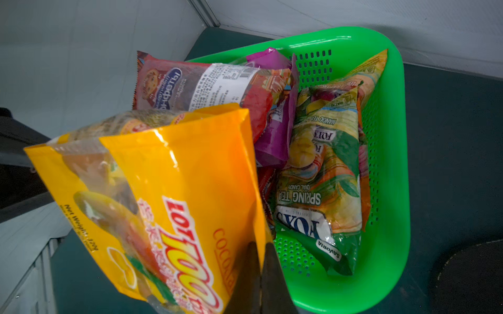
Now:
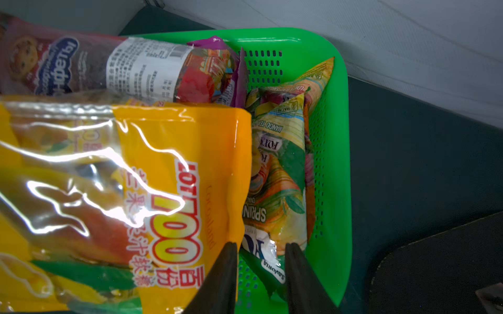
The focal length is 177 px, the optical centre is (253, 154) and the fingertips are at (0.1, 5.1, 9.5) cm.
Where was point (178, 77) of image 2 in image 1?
[243, 94]
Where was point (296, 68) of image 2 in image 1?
[346, 64]
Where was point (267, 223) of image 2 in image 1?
[321, 206]
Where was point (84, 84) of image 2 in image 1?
[177, 100]
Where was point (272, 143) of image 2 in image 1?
[325, 134]
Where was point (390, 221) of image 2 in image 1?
[461, 217]
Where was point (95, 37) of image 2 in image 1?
[191, 66]
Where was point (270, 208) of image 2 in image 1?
[325, 192]
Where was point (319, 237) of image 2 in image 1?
[374, 223]
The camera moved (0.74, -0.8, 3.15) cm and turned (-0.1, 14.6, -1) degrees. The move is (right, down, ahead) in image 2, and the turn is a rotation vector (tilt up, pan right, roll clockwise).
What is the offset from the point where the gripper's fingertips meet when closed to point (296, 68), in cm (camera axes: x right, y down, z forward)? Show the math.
In image 1: (346, 64)
Lens distortion: small
Without the rotation = (346, 64) rotated by (0.1, -14.6, 1) degrees = (296, 73)
Shift in y = 73 - 68 = 5 px, too small to triangulate
Estimated depth ~ 22.3 cm
Right of the camera ~ 5.4 cm
Down from the camera ~ -10.2 cm
Offset = (right, down, depth) - fingertips = (5.4, -10.2, 22.3) - (0.1, 5.1, 9.5) = (5.3, -15.3, 12.8) cm
Would the fingertips close on that exact spot? no
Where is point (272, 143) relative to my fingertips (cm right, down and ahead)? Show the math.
In image 1: (325, 134)
Lens distortion: small
Without the rotation = (325, 134) rotated by (0.1, -14.6, 1) degrees = (277, 136)
Shift in y = 136 - 143 = -7 px, too small to triangulate
Estimated depth ~ 15.3 cm
Right of the camera = (x - centre x) * depth / focal length = (272 - 253) * 15.3 / 177 = 1.6 cm
Down from the camera = (y - centre y) * depth / focal length = (143 - 154) * 15.3 / 177 = -1.0 cm
Offset = (right, down, depth) - fingertips = (1.6, -1.0, 15.3) - (0.1, 5.1, 9.5) = (1.5, -6.1, 5.8) cm
Would the fingertips close on that exact spot? no
